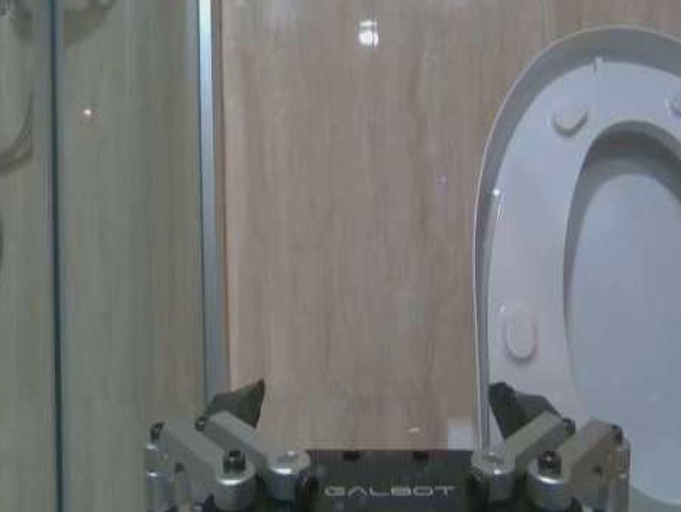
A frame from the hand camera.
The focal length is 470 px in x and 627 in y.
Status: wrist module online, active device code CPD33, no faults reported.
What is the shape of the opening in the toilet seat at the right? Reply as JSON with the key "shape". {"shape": "oval"}
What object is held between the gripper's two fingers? Nothing, the gripper is open and empty.
The spot at column 645, row 285 and the point at column 155, row 377: which one is nearer to the camera? The spot at column 645, row 285 is nearer.
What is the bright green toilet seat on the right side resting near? The toilet seat is white, not green.
Range to the point at column 129, row 51? [millimeters] No need to be exact. Around 659 mm.
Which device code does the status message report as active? CPD33
